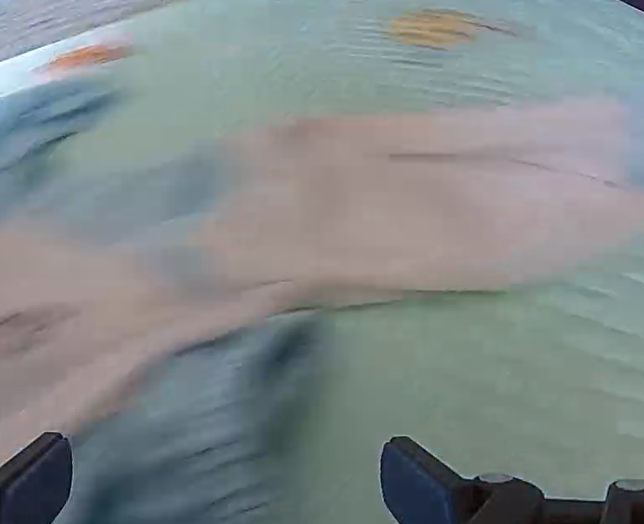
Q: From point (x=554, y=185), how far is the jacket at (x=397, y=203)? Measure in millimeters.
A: About 85 millimetres.
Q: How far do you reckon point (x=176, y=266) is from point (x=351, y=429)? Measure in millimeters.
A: approx 135 millimetres
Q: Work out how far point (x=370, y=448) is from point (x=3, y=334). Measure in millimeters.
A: Estimated: 189 millimetres.
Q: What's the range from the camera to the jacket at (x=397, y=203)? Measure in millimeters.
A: 319 millimetres from the camera.
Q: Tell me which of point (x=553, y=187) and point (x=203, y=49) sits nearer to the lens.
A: Point (x=553, y=187), by the look of it.
